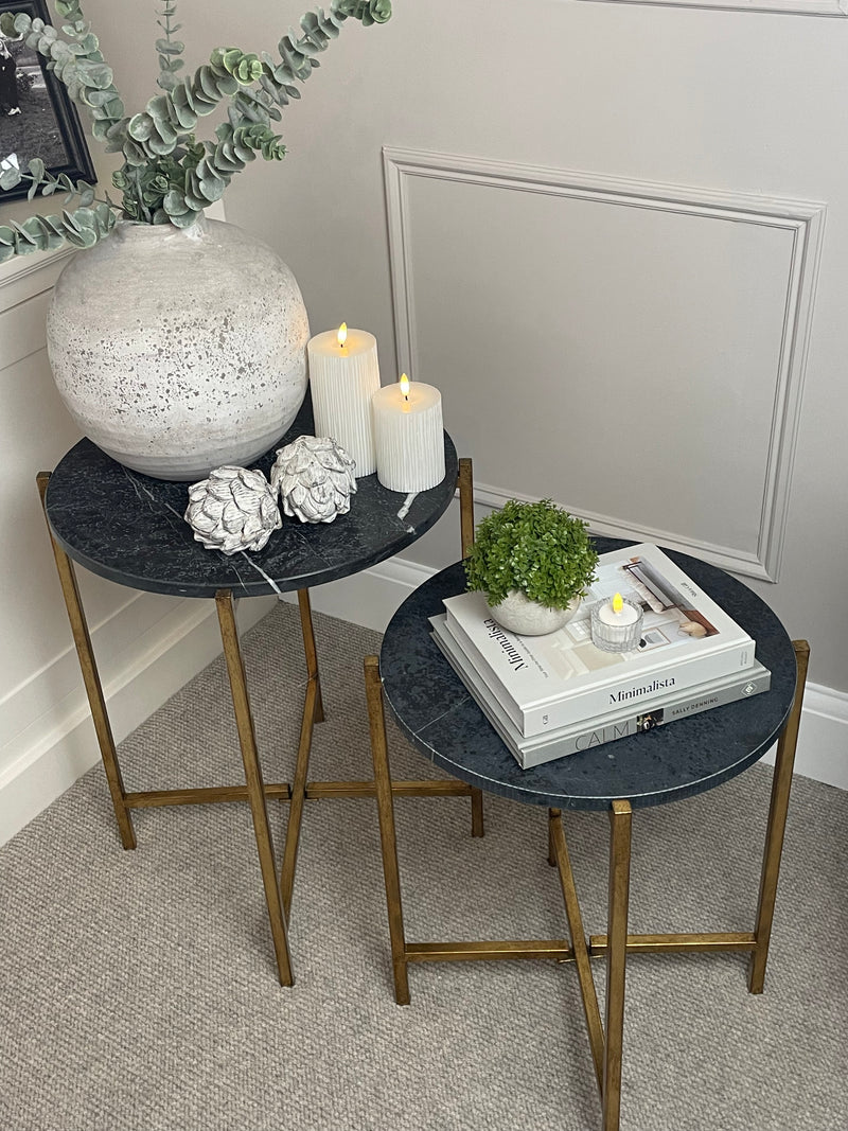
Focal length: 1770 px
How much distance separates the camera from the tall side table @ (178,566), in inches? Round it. 69 in
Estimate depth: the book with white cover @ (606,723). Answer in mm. 1660 mm
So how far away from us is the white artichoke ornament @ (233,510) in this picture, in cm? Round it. 173 cm
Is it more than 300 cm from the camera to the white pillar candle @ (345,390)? no
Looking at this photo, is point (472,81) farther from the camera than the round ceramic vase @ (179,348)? yes
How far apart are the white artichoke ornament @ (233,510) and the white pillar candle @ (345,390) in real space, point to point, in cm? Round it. 20 cm
